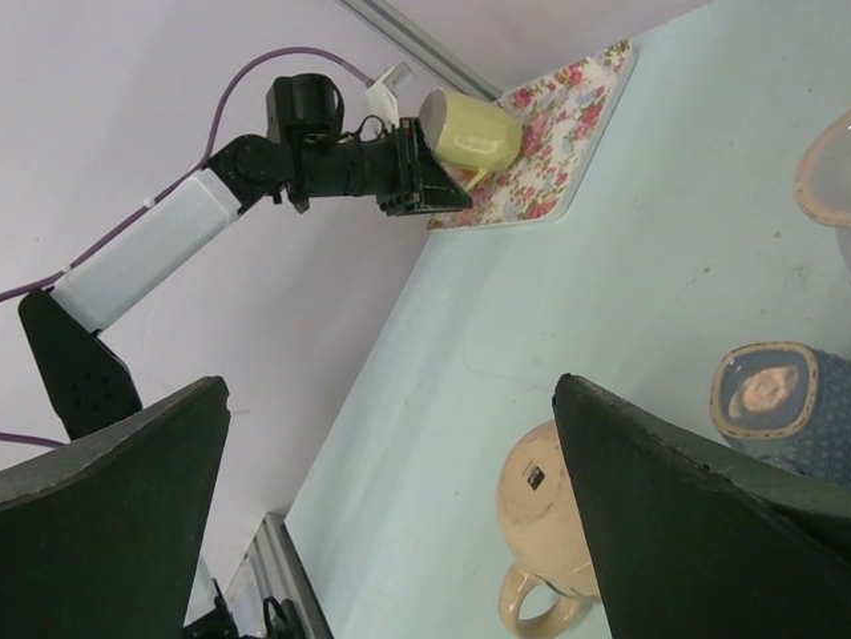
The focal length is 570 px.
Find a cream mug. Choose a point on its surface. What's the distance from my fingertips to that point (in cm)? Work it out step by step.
Where the fingertips would meet: pixel (390, 387), depth ≈ 14.9 cm
Cream mug: pixel (474, 129), depth ≈ 63.8 cm
Ahead = object depth − fingertip depth = 63.8 − 14.9 = 48.9 cm
Right of the fingertips ≈ 9.1 cm
Down from the fingertips ≈ -23.1 cm
Total distance = √(ahead² + right² + down²) = √(48.9² + 9.1² + (-23.1)²) = 54.8 cm
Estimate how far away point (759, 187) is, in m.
0.384
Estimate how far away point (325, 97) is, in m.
0.580
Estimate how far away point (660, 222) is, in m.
0.448
